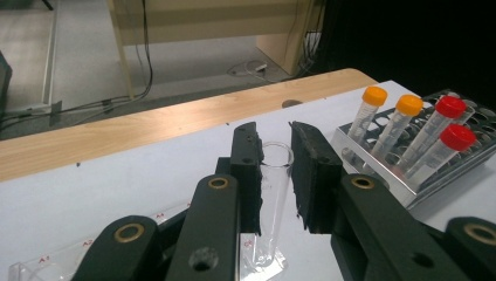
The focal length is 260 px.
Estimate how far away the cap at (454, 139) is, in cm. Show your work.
Real size ≈ 2.2 cm
Opposite edges: (448, 146), (467, 127)
Size in the image = √((467 − 448)² + (146 − 127)²) = 27 px
Depth = focal length × real size ÷ size in the image = 260 × 2.2 ÷ 27 = 21.2 cm
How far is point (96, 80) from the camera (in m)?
1.684
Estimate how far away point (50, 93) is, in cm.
152.2
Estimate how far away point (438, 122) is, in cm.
24.1
